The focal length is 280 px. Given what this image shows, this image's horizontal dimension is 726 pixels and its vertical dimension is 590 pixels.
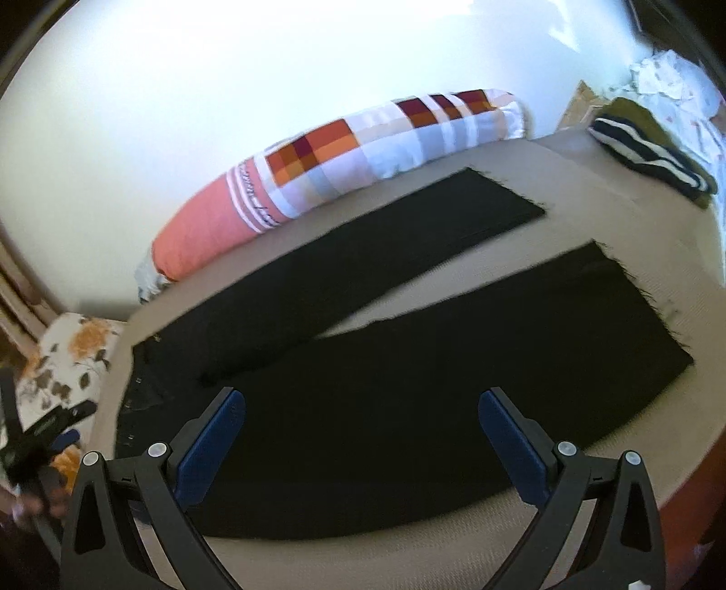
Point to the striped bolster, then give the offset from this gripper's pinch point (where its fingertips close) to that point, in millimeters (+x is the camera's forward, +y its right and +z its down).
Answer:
(345, 168), offset (347, -30, -297)

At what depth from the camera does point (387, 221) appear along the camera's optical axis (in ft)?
1.356

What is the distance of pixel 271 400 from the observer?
0.278 m

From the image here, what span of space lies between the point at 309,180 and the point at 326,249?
0.547ft

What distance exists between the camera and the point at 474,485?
0.160 m

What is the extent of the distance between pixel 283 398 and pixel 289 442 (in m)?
0.051

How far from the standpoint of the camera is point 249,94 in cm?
42.8

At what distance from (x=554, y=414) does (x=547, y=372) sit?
0.122ft

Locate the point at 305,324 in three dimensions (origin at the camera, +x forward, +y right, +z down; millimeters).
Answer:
(332, -66, 19)

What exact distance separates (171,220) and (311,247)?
42.9cm

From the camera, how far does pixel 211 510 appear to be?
0.206 m

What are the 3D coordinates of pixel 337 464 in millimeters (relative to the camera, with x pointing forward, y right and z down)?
(210, -19, 131)

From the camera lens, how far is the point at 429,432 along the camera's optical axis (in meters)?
0.202

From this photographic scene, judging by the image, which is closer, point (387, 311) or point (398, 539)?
point (398, 539)

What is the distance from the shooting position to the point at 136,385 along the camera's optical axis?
0.377 meters

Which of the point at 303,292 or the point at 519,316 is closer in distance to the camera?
the point at 519,316

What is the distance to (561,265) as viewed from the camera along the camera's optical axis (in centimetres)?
24.7

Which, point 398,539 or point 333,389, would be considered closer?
point 398,539
